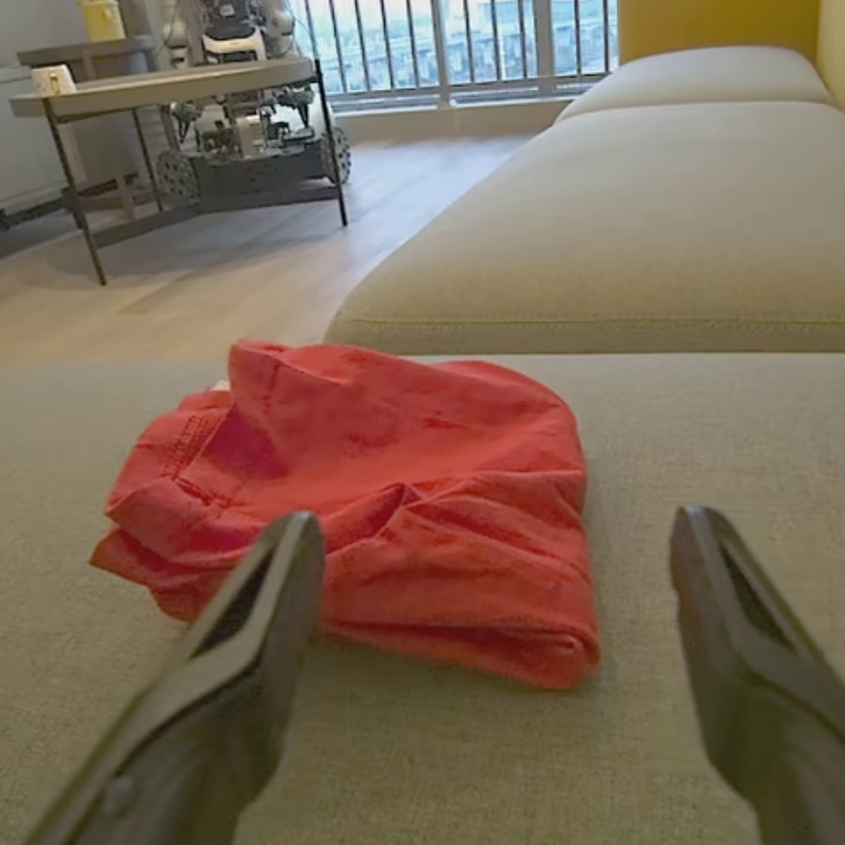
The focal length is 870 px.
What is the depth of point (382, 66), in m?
4.190
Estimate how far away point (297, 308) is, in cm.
194.3
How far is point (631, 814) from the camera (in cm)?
23.7
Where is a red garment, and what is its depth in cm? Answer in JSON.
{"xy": [421, 449], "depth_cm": 33.3}
